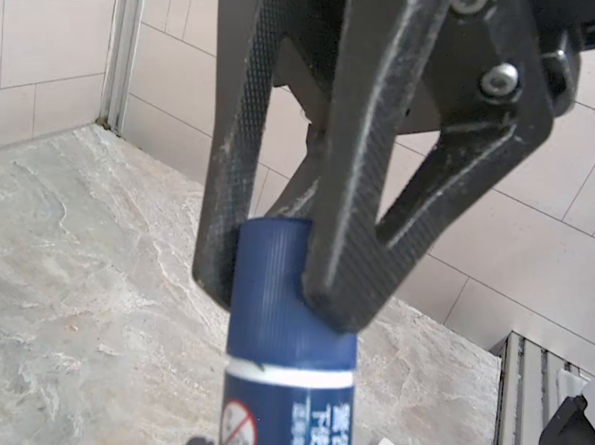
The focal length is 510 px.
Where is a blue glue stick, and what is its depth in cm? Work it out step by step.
Pixel: (285, 401)
Endpoints: (222, 408), (353, 416)
Size in the image = √((353 − 222)² + (416 − 408)²) = 131 px
Actual size ≈ 2.3 cm
Distance = focal length × actual size / size in the image = 510 × 2.3 / 131 = 9.0 cm
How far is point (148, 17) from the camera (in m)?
0.86
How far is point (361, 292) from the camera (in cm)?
9.1
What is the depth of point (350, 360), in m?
0.09
